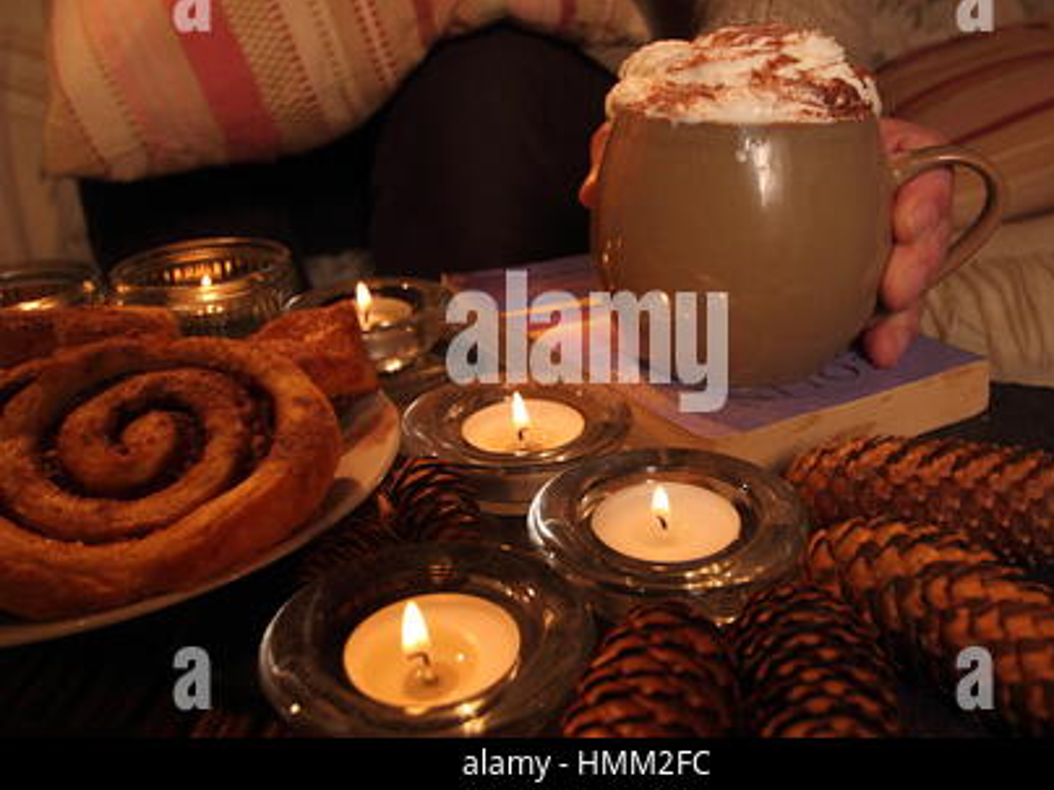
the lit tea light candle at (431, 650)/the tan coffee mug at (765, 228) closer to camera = The lit tea light candle.
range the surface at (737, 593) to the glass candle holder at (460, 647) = 6.9 cm.
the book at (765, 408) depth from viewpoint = 47.1 cm.
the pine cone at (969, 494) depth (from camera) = 41.7 cm.
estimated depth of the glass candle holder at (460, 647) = 37.3 cm.
